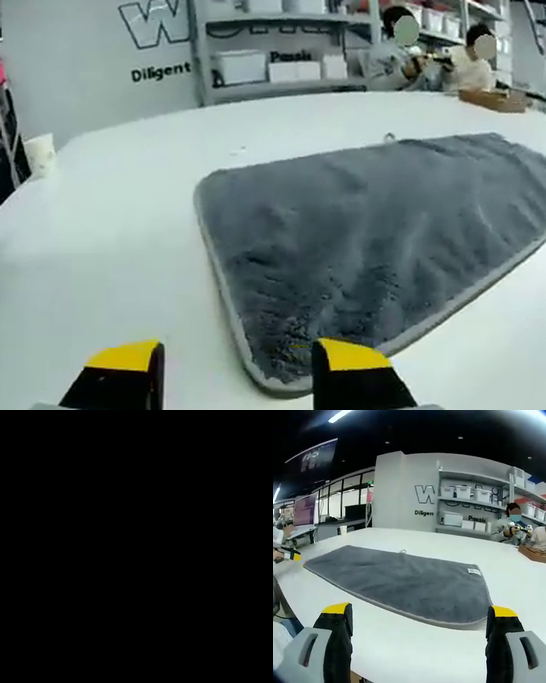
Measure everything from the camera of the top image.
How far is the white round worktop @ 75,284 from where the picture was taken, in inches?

I'd say 8.6in.

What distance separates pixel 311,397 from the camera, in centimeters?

About 13.6cm from the camera.

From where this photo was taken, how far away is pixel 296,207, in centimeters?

About 31.0cm from the camera.

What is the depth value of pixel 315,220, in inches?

It's 11.3in away.

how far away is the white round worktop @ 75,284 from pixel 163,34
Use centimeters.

Estimated: 262.4cm.

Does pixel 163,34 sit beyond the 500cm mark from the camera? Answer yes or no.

no

